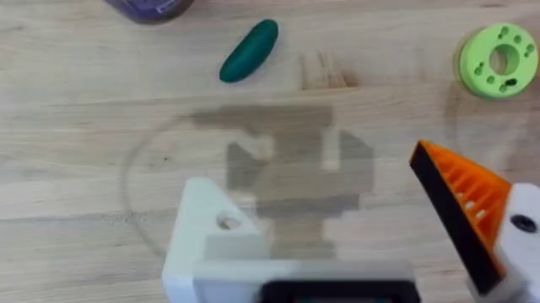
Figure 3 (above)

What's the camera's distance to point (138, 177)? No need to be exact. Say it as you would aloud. sixteen inches
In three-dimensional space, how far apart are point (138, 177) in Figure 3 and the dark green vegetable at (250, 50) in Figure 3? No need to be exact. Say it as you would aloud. eight inches
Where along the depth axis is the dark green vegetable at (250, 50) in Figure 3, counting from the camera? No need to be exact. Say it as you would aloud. fifteen inches
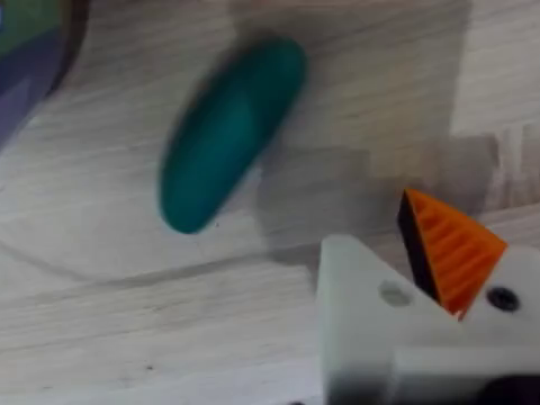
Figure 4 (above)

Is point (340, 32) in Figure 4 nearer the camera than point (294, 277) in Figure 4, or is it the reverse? point (340, 32) in Figure 4
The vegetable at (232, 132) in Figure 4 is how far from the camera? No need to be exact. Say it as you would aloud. six inches
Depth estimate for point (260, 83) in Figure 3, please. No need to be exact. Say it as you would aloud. sixteen inches
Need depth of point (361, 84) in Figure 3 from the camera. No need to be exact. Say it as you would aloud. sixteen inches
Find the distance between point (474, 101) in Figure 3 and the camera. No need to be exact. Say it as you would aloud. sixteen inches
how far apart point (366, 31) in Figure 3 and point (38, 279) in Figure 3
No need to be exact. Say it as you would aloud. twenty-one inches
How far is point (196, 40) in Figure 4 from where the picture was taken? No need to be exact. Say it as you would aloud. six inches
